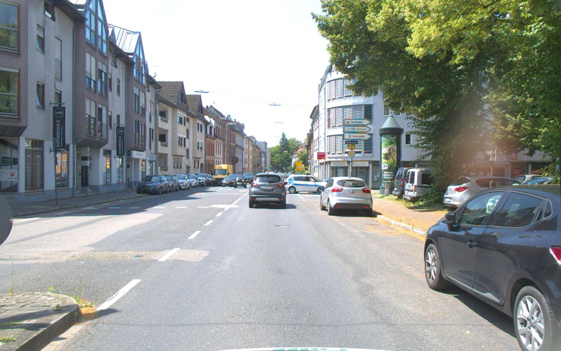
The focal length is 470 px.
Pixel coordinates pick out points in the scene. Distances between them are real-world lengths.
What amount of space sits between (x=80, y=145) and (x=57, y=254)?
2272cm

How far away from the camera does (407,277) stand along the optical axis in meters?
7.21

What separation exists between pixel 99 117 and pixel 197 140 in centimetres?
3888

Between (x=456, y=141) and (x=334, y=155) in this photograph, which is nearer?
(x=456, y=141)

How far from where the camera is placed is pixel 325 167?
175 feet

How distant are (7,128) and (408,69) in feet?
58.7

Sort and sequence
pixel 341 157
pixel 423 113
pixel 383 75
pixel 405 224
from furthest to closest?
pixel 341 157 > pixel 383 75 > pixel 423 113 > pixel 405 224

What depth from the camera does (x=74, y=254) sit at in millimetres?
8937

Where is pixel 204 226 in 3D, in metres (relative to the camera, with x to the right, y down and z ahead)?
(-2.39, 1.52, 14.02)

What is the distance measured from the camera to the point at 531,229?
14.0 feet

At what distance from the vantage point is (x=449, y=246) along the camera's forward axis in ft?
19.7

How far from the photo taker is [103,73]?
109 ft

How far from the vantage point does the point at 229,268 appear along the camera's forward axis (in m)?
7.80

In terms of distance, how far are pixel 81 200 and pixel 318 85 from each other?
41.5m

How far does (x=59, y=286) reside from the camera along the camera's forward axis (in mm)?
6480

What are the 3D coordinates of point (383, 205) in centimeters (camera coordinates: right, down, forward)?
(475, 149, 2271)

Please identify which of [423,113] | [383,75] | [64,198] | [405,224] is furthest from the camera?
[64,198]

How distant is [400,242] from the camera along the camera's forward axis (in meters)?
11.0

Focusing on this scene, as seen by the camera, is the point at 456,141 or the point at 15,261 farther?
the point at 456,141

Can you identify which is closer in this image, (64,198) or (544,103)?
(544,103)

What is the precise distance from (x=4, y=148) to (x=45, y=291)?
19.2 meters

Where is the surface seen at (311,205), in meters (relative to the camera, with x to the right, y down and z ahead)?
(1.35, 1.61, 24.17)

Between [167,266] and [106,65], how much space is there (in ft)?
96.4
